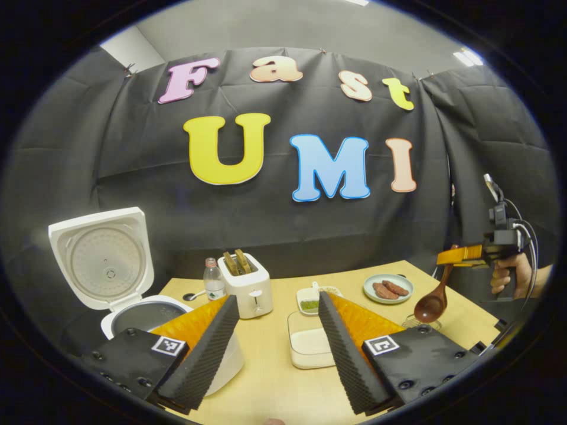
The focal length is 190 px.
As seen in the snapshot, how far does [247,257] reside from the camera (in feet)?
2.25

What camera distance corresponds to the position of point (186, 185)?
2.297ft

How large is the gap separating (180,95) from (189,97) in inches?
2.23

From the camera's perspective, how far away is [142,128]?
0.61m

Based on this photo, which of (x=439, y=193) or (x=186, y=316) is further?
(x=439, y=193)

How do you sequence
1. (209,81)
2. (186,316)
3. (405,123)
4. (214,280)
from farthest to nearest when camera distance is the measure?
(405,123)
(209,81)
(214,280)
(186,316)

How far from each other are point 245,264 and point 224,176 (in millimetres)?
404

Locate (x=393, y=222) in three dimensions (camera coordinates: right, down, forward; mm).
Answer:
(542, 52, 820)

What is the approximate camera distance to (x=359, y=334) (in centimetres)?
7.7

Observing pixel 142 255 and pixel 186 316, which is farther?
pixel 142 255

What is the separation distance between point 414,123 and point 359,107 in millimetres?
323

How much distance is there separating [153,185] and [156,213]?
141mm

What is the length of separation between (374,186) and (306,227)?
1.248 ft

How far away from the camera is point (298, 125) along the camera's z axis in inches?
28.80

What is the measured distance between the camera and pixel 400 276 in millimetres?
684

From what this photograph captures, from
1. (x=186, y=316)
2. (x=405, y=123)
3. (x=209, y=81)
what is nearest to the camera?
(x=186, y=316)

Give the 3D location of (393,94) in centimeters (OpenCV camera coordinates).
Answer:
(59.3, -72.6, 69.0)

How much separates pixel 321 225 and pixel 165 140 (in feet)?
2.67

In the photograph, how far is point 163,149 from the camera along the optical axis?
652mm

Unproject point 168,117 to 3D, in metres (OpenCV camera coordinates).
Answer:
(-0.511, -0.489, 0.630)

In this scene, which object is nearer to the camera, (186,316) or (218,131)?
(186,316)

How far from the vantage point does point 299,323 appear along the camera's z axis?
1.724 ft

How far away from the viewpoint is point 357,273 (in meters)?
0.84
